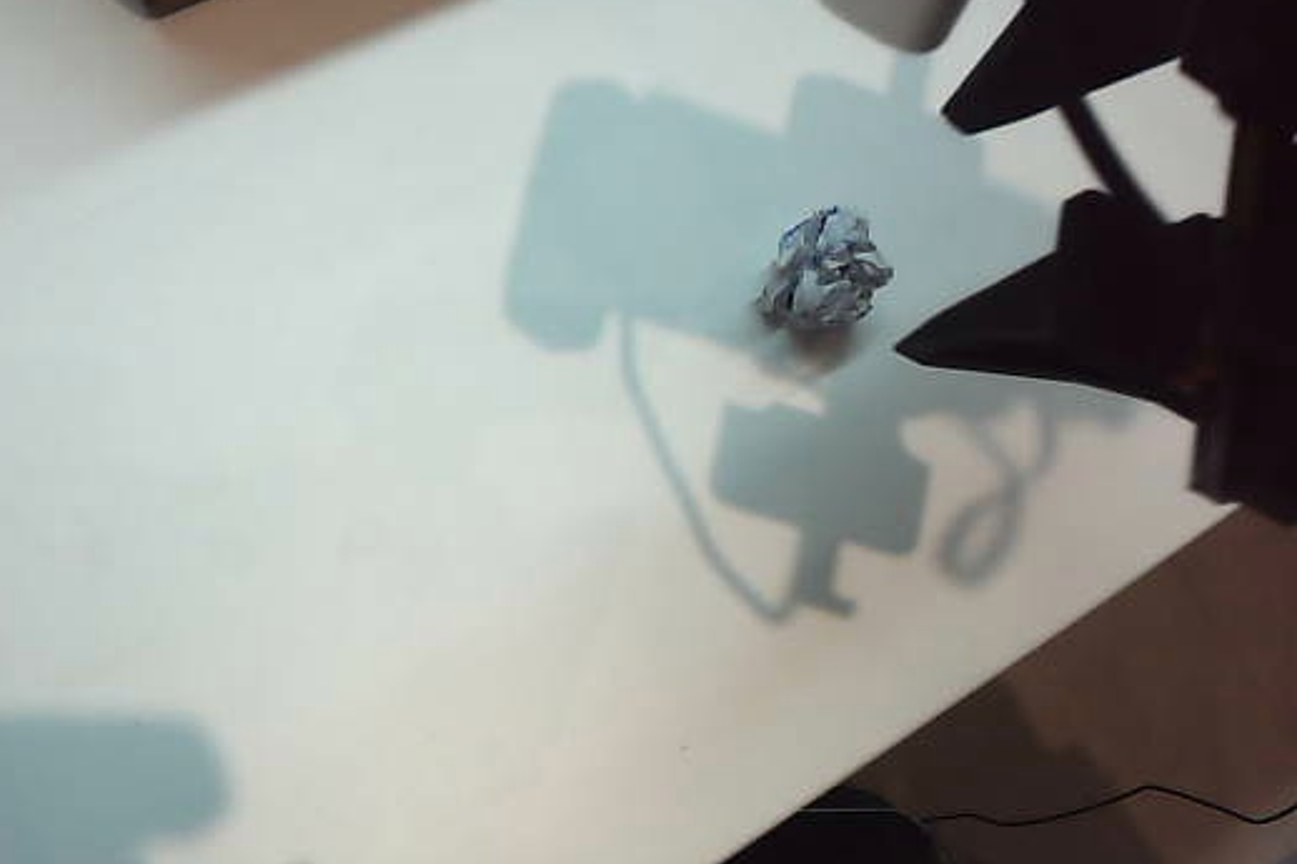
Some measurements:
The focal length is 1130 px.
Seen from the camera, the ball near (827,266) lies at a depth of 12.9 inches.
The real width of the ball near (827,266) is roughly 1.2 inches.
